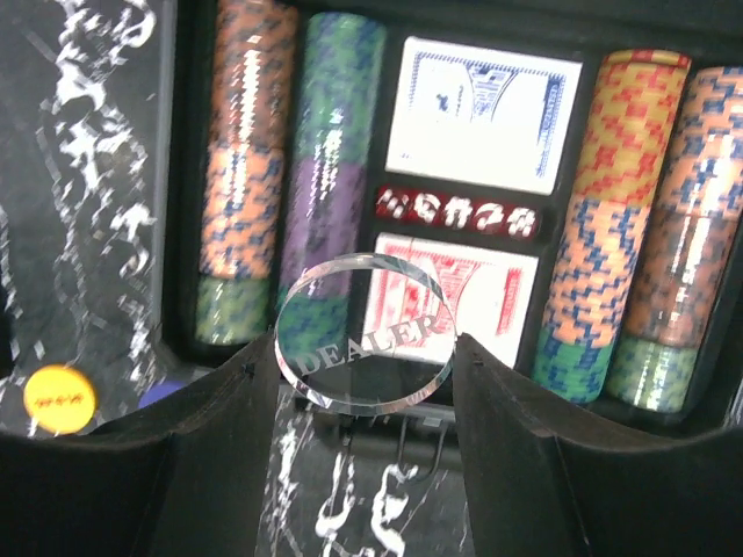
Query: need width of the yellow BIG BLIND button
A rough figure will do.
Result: 5 cm
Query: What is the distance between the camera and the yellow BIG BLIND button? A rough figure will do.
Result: 31 cm
